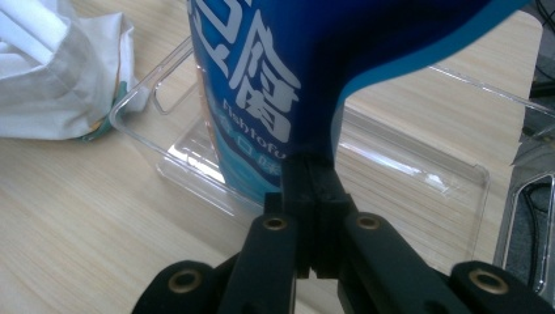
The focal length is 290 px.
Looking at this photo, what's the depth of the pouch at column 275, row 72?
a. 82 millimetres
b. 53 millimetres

a. 82 millimetres

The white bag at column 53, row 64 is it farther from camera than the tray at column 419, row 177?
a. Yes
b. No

b. No

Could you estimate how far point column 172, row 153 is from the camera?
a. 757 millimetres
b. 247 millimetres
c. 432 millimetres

b. 247 millimetres

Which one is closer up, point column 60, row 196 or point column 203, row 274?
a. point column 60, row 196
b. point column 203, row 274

b. point column 203, row 274

